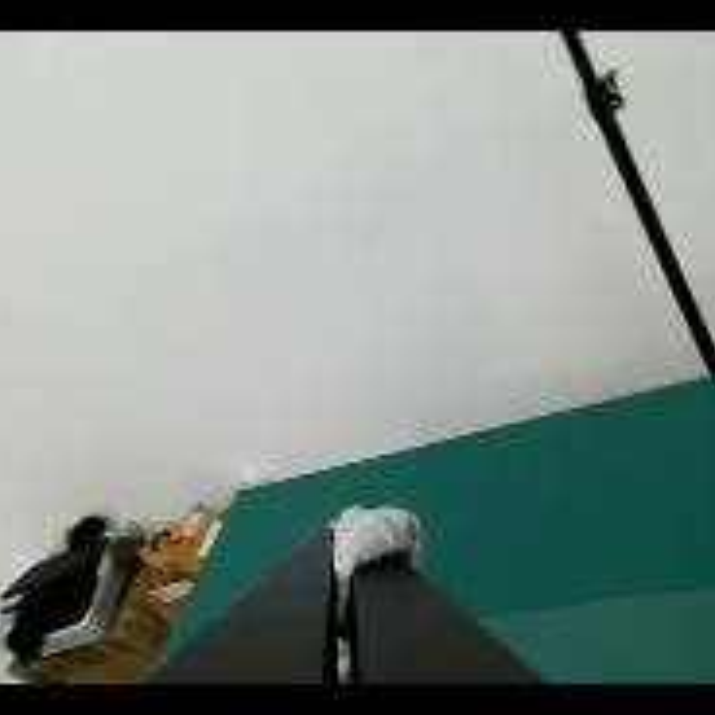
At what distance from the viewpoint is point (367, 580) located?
5.34 inches

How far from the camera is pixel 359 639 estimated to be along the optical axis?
0.118 metres

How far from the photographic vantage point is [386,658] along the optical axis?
111 mm

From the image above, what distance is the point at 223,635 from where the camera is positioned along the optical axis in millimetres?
114

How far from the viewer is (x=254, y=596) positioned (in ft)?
0.418

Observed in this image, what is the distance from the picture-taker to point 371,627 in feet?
0.397

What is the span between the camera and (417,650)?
0.111 metres

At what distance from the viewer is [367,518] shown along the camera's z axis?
0.478 ft
